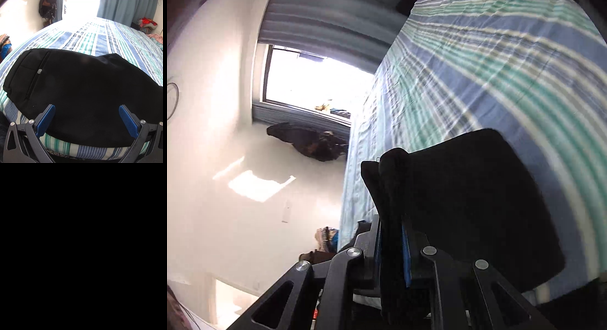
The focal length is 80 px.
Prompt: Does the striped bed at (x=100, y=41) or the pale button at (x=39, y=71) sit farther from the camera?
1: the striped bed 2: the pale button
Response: 1

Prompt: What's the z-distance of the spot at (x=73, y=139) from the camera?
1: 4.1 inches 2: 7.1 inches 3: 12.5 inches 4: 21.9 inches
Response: 1

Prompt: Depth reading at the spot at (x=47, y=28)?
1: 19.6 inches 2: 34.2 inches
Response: 1

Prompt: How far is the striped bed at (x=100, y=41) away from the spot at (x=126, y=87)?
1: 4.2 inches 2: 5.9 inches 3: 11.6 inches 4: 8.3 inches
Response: 3

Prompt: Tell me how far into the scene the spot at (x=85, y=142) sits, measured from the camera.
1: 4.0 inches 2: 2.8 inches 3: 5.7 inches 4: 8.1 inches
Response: 1

